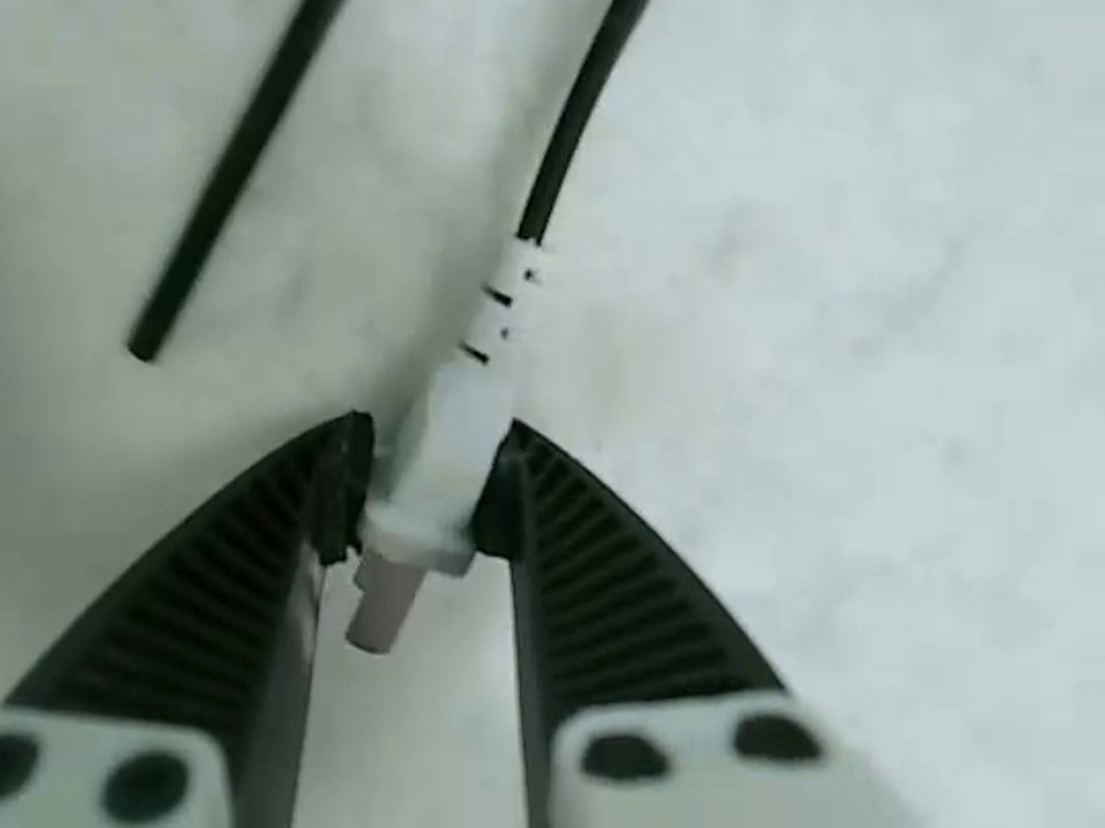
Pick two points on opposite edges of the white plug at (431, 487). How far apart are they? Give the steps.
Real size: about 5.4 cm
Opposite edges: (386, 650), (491, 278)
Apparent size = sqrt((491 - 386)^2 + (650 - 278)^2) = 387 px
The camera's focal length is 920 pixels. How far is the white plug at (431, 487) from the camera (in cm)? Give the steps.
Depth = focal length * real size / apparent size = 920 * 5.4 / 387 = 12.8 cm
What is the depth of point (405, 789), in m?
0.154
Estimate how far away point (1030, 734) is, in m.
0.149
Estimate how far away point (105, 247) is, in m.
0.128
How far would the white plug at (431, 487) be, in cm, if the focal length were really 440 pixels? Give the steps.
Depth = focal length * real size / apparent size = 440 * 5.4 / 387 = 6.1 cm
